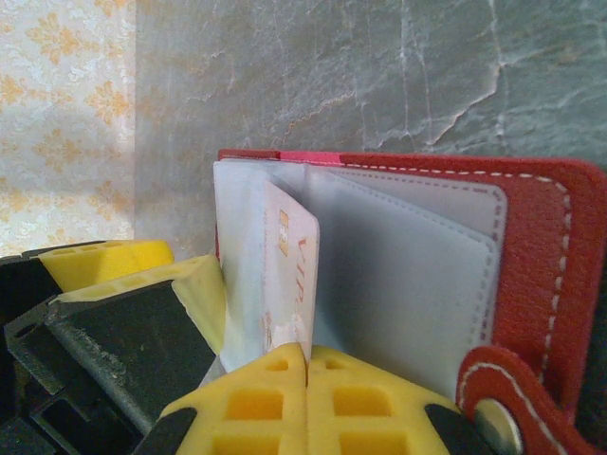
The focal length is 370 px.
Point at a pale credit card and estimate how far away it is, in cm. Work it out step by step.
Location: (291, 227)
Edges: (289, 341), (292, 198)
Size in pixels = √((292 − 289)² + (341 − 198)²) = 143 px
Real size ≈ 3.6 cm
Distance from the camera = focal length × real size ÷ size in pixels = 370 × 3.6 ÷ 143 = 9.3 cm
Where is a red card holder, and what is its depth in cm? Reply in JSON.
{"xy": [529, 369], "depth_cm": 5.3}
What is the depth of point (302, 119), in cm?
12.4
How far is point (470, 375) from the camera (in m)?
0.061
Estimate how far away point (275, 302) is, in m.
0.103
